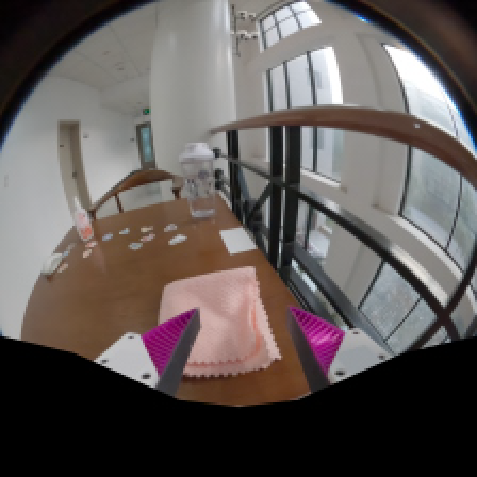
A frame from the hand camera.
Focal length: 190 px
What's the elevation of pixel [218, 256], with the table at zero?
It's 0 millimetres up.

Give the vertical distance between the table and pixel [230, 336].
It's 21 millimetres up.

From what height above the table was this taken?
The camera is at 224 millimetres.

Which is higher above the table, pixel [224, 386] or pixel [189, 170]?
It's pixel [189, 170].

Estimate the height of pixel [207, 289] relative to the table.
Its height is 33 millimetres.

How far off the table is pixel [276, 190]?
Its height is 40 millimetres.

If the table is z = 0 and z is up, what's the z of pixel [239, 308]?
It's 27 millimetres up.

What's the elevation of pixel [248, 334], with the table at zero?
Its height is 24 millimetres.

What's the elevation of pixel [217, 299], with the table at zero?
Its height is 29 millimetres.

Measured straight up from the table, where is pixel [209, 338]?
Its height is 20 millimetres.

